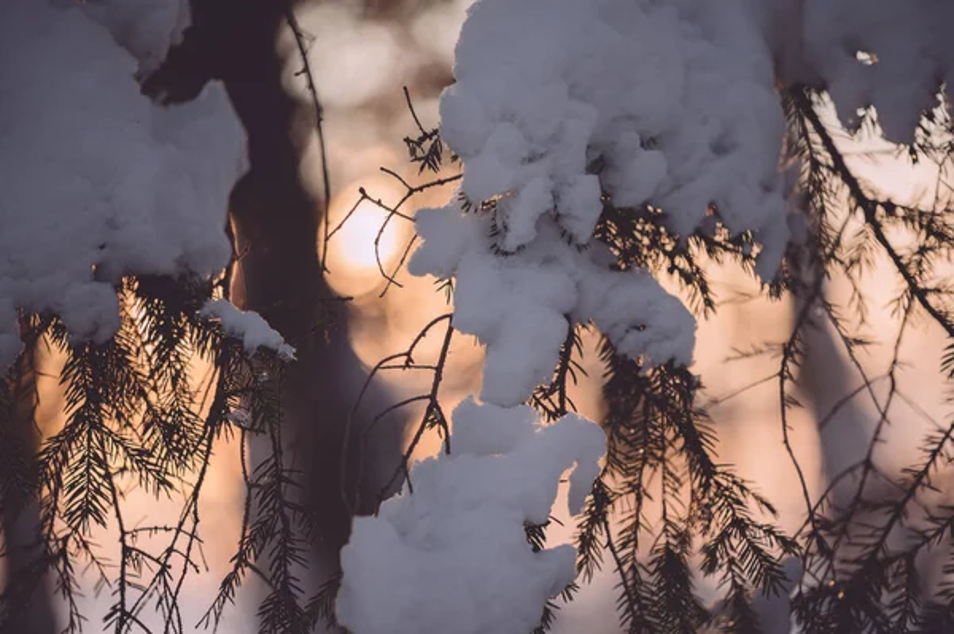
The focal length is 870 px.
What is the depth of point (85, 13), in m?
0.639
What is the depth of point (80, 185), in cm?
58.2
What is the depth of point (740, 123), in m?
0.626
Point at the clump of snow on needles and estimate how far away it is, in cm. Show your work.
Position in the image: (247, 328)
Opposite edges: (205, 302), (293, 355)
Span in pixels = √((293 - 205)² + (355 - 302)²) = 103 px
Actual span ≈ 7.0 cm
Distance = focal length × actual span / span in pixels = 870 × 7.0 / 103 = 59.1 cm
